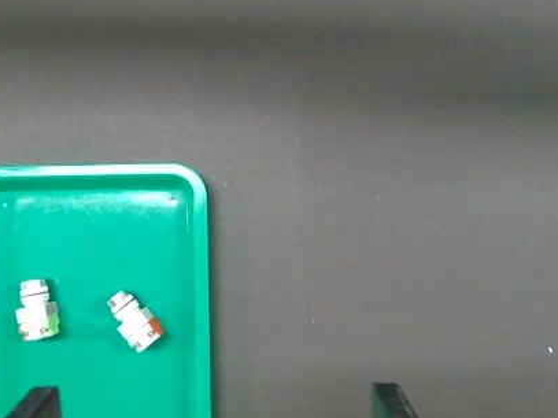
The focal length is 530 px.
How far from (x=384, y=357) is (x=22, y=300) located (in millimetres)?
388

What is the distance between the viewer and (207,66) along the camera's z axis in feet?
1.946

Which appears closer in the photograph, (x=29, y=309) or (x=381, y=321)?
(x=29, y=309)

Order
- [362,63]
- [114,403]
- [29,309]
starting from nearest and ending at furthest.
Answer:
1. [29,309]
2. [114,403]
3. [362,63]

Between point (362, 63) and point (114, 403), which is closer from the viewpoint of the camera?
point (114, 403)

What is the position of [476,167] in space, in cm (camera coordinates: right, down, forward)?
(21.9, -4.5, 60.2)

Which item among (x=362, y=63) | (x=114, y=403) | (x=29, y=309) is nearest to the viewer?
(x=29, y=309)

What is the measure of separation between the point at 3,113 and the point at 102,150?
119mm

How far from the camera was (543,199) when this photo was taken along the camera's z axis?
60.4 cm

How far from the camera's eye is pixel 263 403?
57.4cm

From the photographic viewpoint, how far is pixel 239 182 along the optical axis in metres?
0.587

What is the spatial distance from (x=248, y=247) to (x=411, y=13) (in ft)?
1.054

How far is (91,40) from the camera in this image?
58.8cm

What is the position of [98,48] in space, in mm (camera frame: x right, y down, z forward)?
(-203, -180, 588)

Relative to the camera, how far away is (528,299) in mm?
597

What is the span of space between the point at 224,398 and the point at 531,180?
0.417 m

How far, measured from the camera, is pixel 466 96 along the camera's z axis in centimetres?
60.6

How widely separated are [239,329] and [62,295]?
7.78 inches

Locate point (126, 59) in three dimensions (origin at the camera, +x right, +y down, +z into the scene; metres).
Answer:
(-0.171, -0.167, 0.589)

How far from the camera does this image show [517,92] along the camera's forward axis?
61.0 centimetres

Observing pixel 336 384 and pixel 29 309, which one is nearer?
pixel 29 309

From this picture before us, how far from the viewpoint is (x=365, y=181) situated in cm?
59.5

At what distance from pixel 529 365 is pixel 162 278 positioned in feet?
1.361
